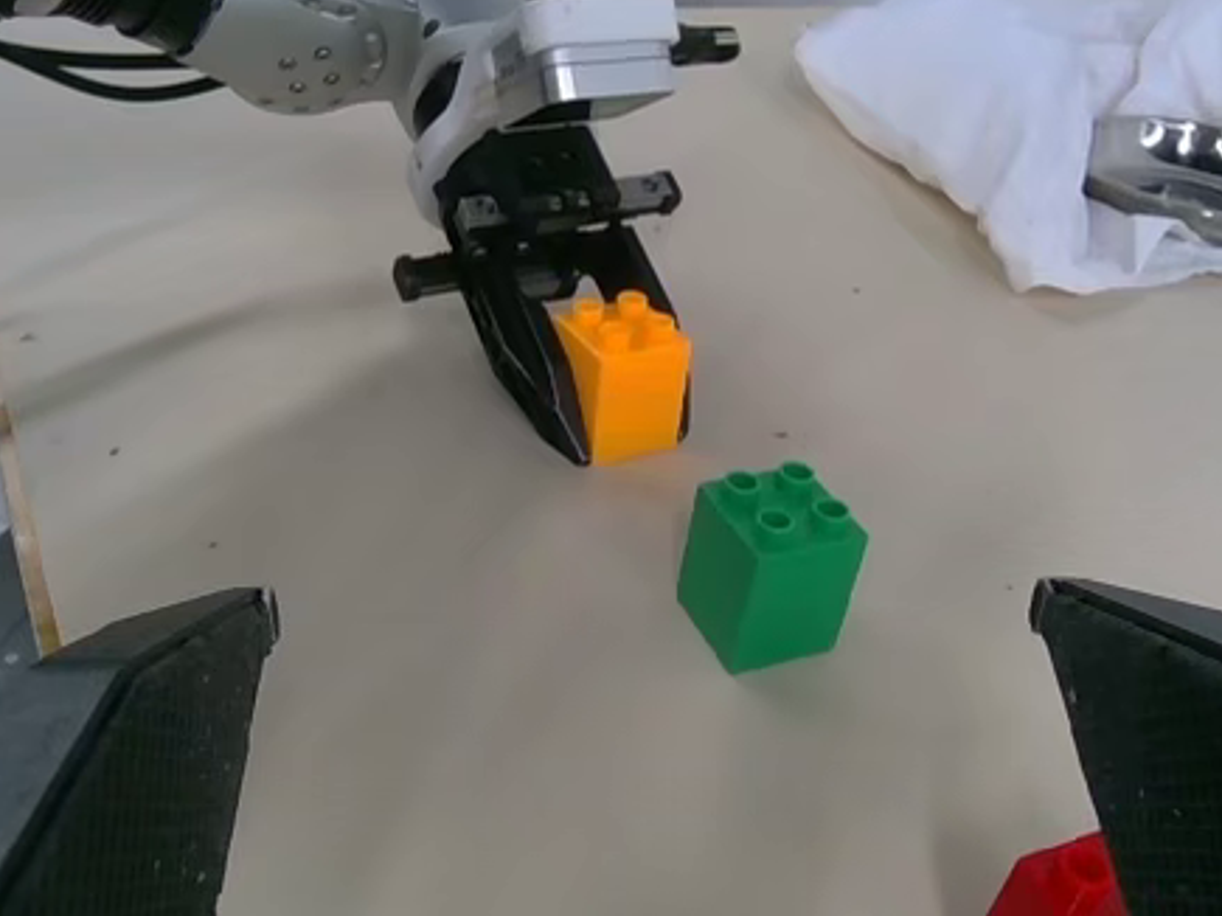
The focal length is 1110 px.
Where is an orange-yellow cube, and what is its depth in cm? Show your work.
Pixel: (630, 349)
Endpoints: (615, 306), (654, 450)
Apparent size = √((654 − 615)² + (450 − 306)²) = 149 px
Real size ≈ 4.7 cm
Depth = focal length × real size ÷ apparent size = 1110 × 4.7 ÷ 149 = 35.0 cm
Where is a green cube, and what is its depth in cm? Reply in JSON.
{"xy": [773, 554], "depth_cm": 26.1}
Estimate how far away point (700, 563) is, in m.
0.29
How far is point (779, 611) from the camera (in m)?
0.27
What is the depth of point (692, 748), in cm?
27.0
